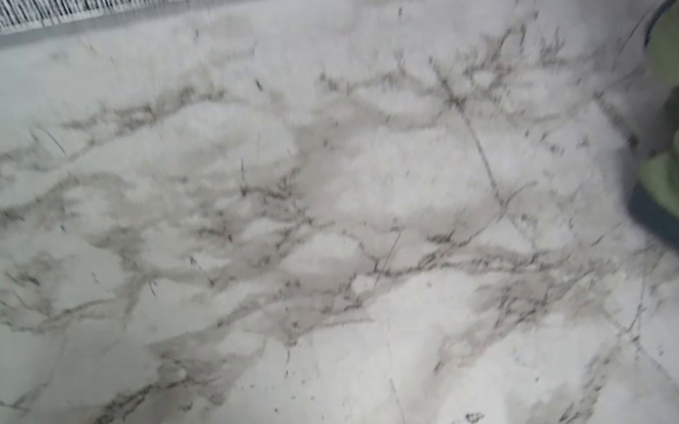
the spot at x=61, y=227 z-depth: 9.5 in
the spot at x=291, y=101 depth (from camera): 11.8 in
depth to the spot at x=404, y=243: 10.5 in
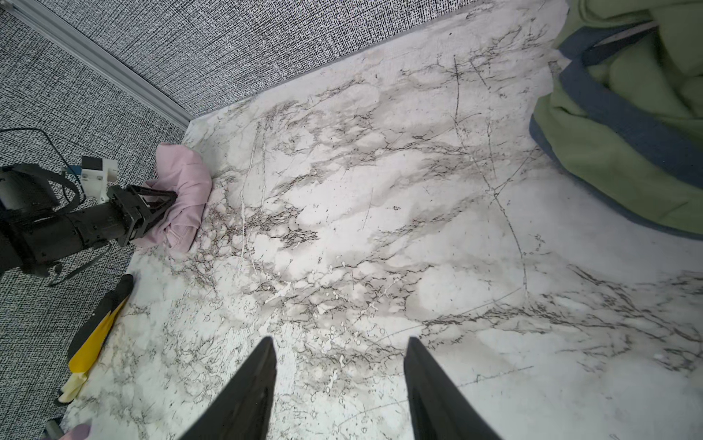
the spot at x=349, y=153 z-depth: 14.1 in
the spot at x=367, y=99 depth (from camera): 14.9 in
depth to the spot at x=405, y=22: 16.2 in
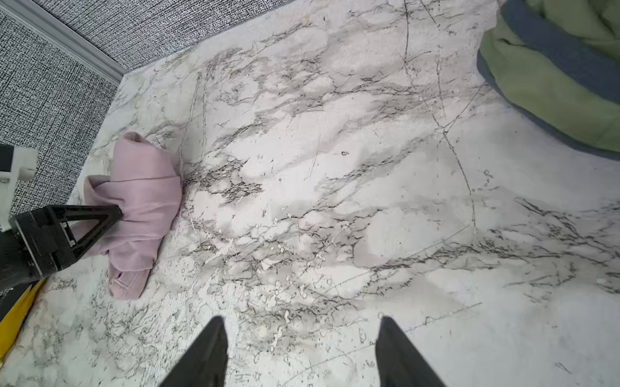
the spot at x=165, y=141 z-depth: 19.9 in
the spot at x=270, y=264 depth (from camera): 12.4 in
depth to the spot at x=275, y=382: 10.7 in
